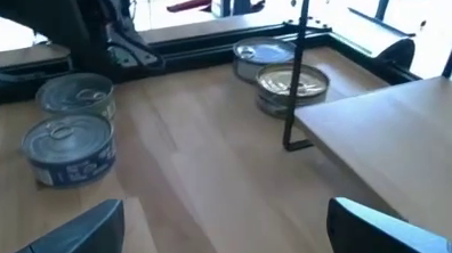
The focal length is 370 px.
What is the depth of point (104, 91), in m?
0.43
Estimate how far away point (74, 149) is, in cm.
34.2
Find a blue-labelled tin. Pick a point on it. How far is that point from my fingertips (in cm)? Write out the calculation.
Where the fingertips would meet: at (232, 213), depth ≈ 10.9 cm
Blue-labelled tin: at (69, 148), depth ≈ 34.4 cm
Forward = object depth − fingertip depth = 34.4 − 10.9 = 23.5 cm
Right of the fingertips ≈ -12.9 cm
Down from the fingertips ≈ -2.0 cm
Straight-line distance = √(forward² + right² + down²) = √(23.5² + (-12.9)² + (-2.0)²) = 26.9 cm
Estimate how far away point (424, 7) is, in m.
3.24
